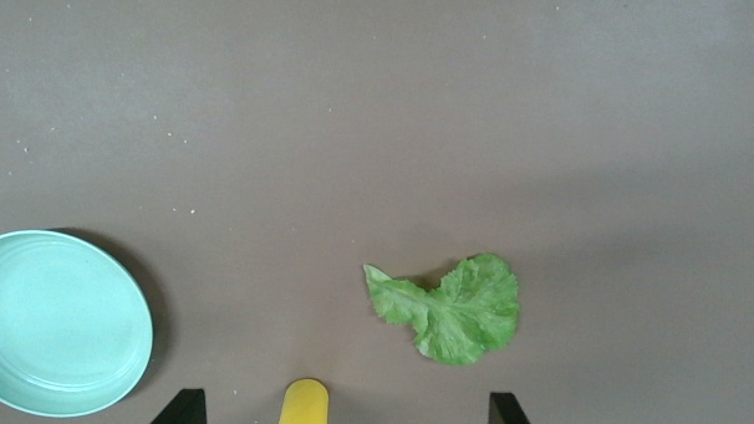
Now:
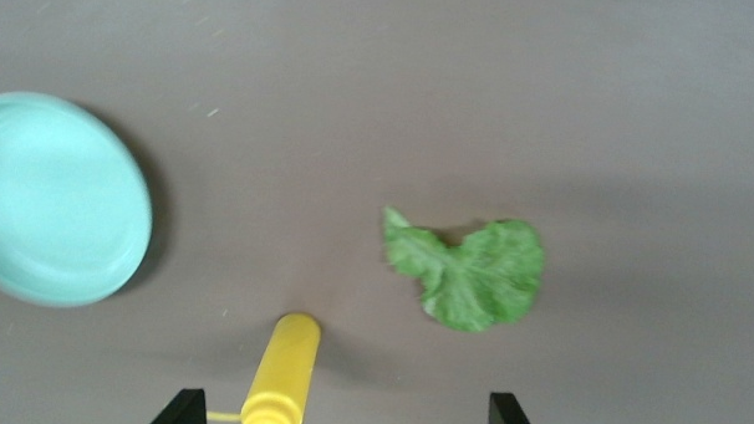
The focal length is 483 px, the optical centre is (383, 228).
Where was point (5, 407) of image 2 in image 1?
out of view
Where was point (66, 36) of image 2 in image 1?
[49, 170]
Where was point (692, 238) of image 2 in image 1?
[645, 237]
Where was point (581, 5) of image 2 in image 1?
[498, 58]
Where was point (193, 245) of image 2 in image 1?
[194, 335]
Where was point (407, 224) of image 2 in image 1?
[387, 277]
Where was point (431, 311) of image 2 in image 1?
[426, 352]
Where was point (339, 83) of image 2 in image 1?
[301, 165]
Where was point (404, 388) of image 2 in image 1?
out of view
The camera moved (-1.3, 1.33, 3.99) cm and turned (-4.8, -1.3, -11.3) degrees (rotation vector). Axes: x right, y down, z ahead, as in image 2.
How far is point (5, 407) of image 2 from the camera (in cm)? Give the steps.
In image 1: out of view, so can't triangulate
Depth ~ 54.8 cm
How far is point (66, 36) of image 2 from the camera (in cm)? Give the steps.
In image 1: (49, 170)
Lens distortion: small
Corrected for the turn = (49, 170) rotated by (4.8, 1.3, 11.3) degrees = (80, 66)
Disparity in y = 66 - 36 = 30 px
Pixels from centre = 66 - 228 = -162 px
Depth = (focal length * move down - pixels from centre * move ahead) / disparity = (483 * 1.33 - (-162) * 3.99) / 30 = (642.39 - (-646.38)) / 30 = 1288.77 / 30 = 43.0 cm
